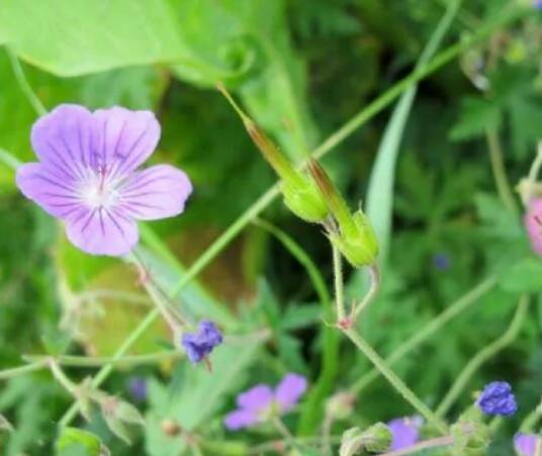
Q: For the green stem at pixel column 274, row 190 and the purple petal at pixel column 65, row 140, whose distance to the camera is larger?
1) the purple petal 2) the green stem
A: 2)
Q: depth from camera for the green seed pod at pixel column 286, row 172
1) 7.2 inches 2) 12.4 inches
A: 2)
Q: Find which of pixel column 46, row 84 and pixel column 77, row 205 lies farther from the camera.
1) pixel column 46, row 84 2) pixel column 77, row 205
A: 1)
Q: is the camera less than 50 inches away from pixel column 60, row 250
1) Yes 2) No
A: 1)
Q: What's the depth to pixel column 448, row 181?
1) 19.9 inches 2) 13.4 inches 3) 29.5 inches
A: 1)
